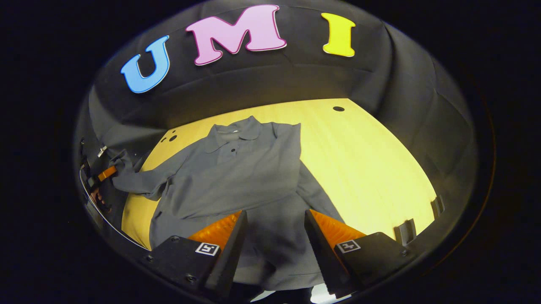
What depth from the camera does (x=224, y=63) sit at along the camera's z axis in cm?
38.5

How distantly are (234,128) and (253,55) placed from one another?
13.62 inches

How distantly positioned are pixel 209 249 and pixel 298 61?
0.637 m

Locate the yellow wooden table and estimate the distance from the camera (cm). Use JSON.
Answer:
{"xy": [363, 169], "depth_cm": 28.7}

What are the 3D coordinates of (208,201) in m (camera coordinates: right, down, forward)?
(-0.149, 0.123, 0.278)

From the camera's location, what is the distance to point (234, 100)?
568 mm

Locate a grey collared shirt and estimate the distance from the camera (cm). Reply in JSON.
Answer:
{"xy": [241, 177], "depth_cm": 32.3}

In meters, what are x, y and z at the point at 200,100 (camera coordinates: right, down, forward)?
(-0.333, -0.295, 0.524)

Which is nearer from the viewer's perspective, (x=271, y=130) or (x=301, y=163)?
(x=301, y=163)

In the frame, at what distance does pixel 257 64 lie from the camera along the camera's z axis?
0.419m

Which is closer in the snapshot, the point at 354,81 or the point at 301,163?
the point at 301,163

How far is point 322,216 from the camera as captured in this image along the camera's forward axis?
11.9 cm

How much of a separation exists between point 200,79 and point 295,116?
44.7cm

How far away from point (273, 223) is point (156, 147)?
0.735 m

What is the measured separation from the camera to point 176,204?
25.5cm

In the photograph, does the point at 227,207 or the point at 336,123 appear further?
the point at 336,123

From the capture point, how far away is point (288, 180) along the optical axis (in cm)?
27.9

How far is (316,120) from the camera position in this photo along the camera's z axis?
0.477 meters

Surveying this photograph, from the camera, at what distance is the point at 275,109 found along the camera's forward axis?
0.588 m
